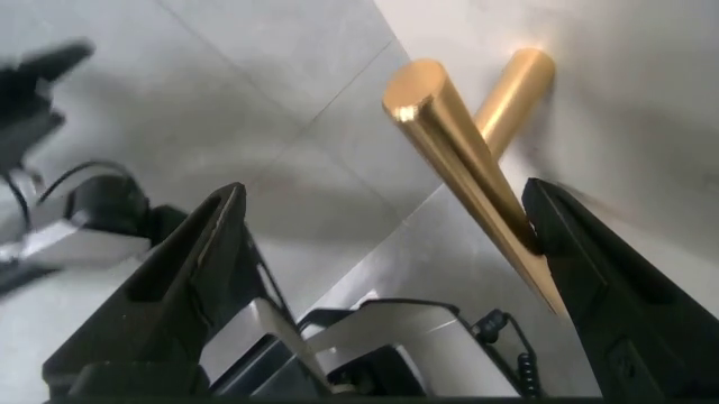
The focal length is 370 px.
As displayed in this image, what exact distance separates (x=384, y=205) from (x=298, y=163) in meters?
0.25

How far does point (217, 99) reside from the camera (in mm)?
602

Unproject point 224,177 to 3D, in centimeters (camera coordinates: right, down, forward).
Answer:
(-25.3, -4.2, 69.5)

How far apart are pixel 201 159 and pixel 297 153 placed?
0.17 m

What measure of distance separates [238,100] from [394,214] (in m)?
0.46

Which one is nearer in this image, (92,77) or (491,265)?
(92,77)

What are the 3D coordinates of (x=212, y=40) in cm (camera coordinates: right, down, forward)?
(-21.3, -23.4, 53.8)

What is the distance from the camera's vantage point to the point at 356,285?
91.9 centimetres

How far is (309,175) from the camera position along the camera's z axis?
29.94 inches

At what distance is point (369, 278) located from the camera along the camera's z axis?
2.954 ft

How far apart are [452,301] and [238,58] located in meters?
0.61

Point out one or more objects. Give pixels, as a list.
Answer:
- bar (472, 168)

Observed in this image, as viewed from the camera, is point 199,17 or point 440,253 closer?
point 199,17

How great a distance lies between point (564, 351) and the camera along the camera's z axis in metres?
0.62

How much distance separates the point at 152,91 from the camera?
0.56m

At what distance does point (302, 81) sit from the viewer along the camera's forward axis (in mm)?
630

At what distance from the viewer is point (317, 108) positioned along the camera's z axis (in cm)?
67.5
